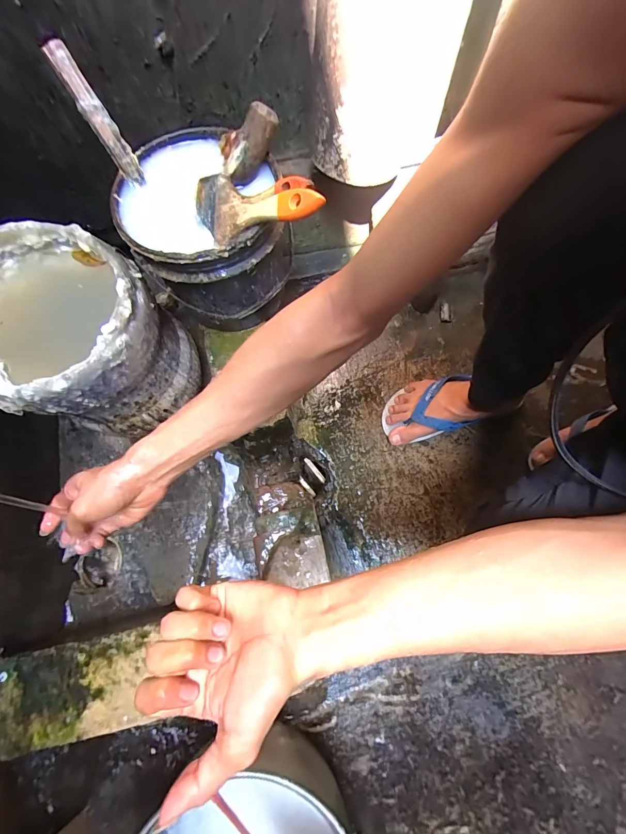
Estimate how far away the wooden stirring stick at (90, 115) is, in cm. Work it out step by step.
Opposite edges: (47, 40), (139, 183)
Actual size: about 19.0 cm
Apparent size = sqrt((139 - 47)^2 + (183 - 40)^2) = 170 px
Focal length: about 360 px
Distance = focal length * actual size / apparent size = 360 * 19.0 / 170 = 40.2 cm
